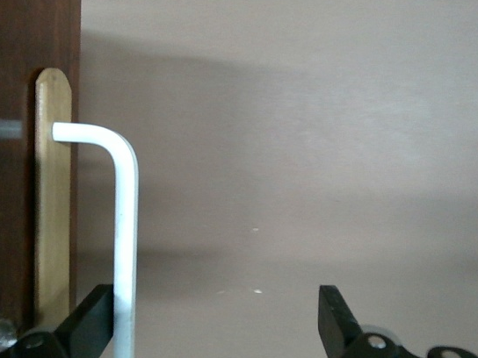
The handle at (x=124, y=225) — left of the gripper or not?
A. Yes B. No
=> A. Yes
